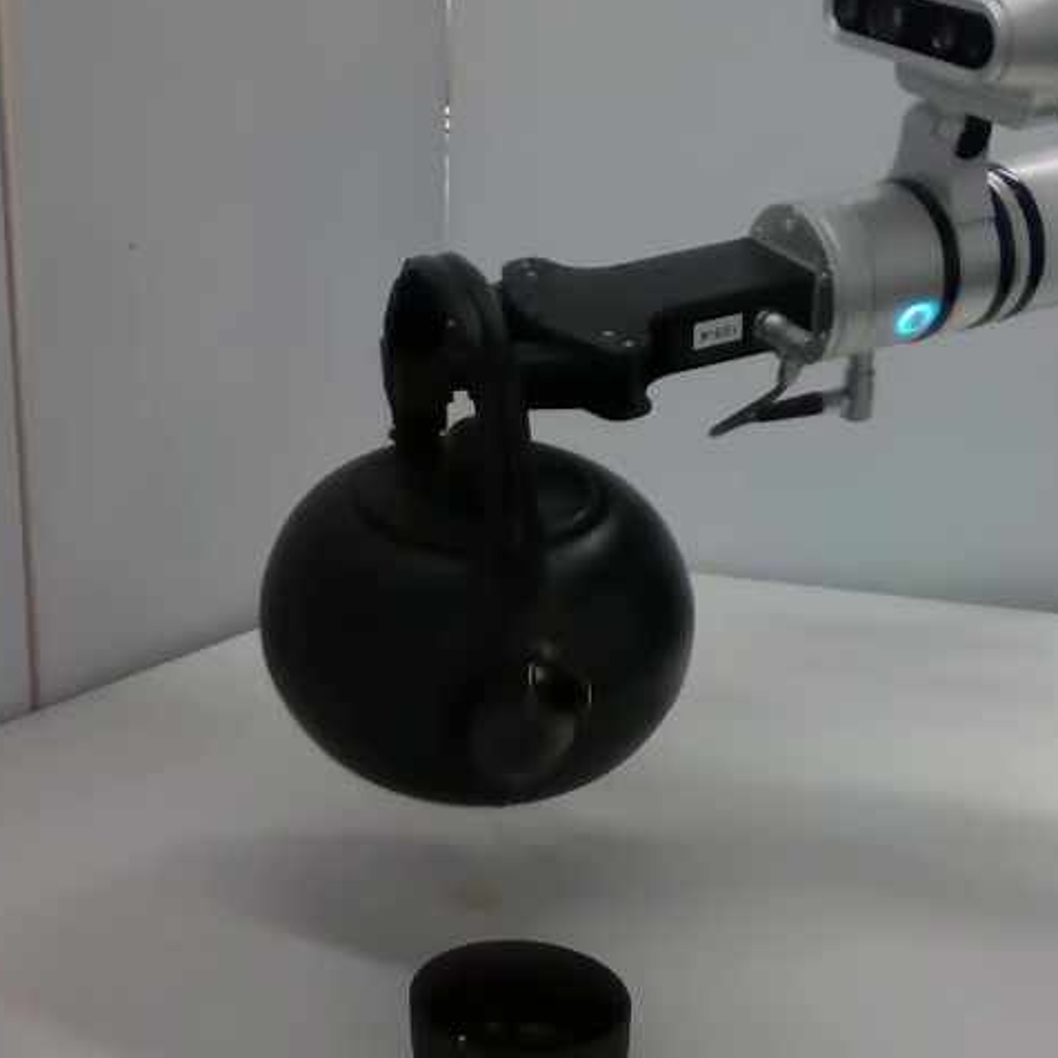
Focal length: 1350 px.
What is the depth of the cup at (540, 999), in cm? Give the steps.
Real size: about 5.1 cm
Edge pixels: (410, 999), (630, 999)
Size in pixels = 630 - 410 = 220 px
Distance = focal length * real size / size in pixels = 1350 * 5.1 / 220 = 31.3 cm
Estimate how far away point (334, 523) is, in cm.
37.4
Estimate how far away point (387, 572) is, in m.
0.36
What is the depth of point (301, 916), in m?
0.41
